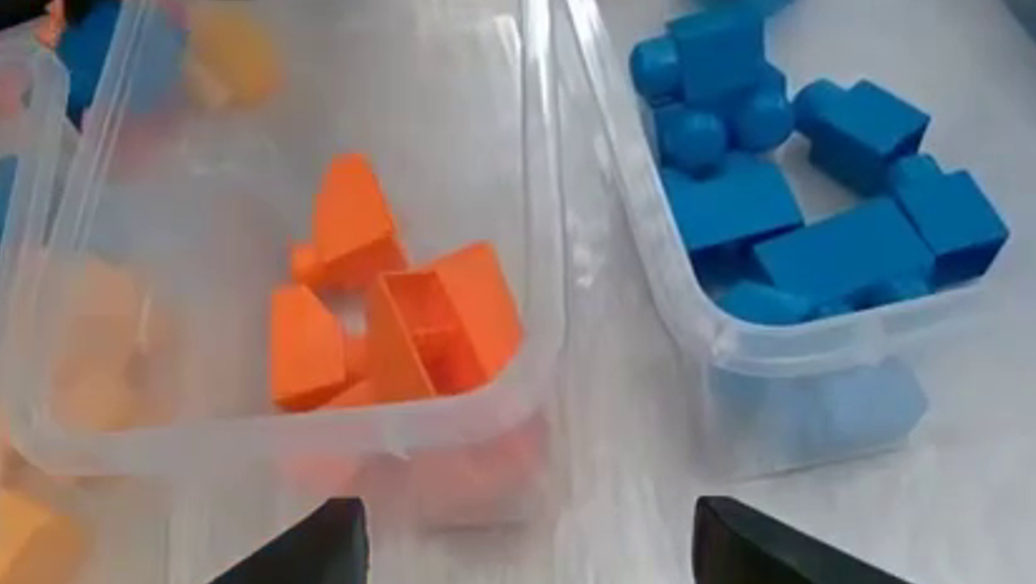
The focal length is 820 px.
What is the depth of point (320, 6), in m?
0.578
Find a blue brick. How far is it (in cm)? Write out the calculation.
Location: (863, 127)
Edges: (797, 96), (898, 157)
Apparent size = sqrt((898 - 797)**2 + (157 - 96)**2) = 118 px
Physical size ~ 5.8 cm
Distance = focal length * physical size / apparent size = 820 * 5.8 / 118 = 40.3 cm
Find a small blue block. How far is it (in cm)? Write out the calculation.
Location: (717, 36)
Edges: (712, 12), (731, 98)
Apparent size = sqrt((731 - 712)**2 + (98 - 12)**2) = 88 px
Physical size ~ 3.9 cm
Distance = focal length * physical size / apparent size = 820 * 3.9 / 88 = 36.3 cm
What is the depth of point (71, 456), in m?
0.283
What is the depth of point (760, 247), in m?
0.366
